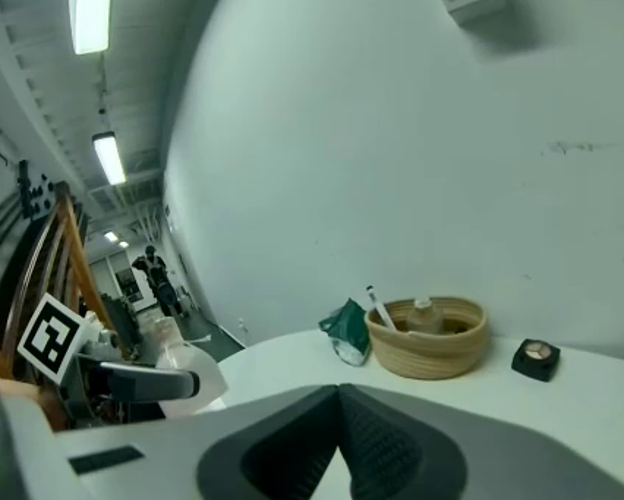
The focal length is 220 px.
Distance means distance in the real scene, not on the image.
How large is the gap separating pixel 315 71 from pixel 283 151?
0.800 ft

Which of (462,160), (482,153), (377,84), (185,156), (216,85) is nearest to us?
(482,153)

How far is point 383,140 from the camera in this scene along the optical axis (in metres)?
0.399

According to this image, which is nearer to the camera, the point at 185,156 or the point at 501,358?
the point at 501,358

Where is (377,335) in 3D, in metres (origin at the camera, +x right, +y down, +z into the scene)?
(0.115, 0.150, 0.363)

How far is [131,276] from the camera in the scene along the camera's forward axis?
384.9cm

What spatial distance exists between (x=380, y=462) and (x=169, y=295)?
4.819m

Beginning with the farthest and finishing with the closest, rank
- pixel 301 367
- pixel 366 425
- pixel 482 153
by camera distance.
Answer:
pixel 301 367 → pixel 482 153 → pixel 366 425

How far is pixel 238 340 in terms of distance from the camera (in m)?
2.120

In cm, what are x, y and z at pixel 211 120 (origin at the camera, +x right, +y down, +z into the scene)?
(-51.0, -65.5, 101.8)

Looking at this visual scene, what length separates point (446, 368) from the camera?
273 millimetres

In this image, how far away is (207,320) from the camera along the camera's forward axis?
3294mm

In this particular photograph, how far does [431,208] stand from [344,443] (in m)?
0.385

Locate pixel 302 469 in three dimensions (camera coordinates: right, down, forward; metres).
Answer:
(-0.006, 0.088, 0.064)

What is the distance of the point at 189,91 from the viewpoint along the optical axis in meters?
1.209

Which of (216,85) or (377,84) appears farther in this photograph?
(216,85)

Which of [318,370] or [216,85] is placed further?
[216,85]

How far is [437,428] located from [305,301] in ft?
2.509

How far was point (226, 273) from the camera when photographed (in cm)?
154.3

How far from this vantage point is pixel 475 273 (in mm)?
325

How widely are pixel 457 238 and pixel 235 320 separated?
6.163 feet

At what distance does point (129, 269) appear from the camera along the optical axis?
3834 mm

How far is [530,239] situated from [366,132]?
355 mm
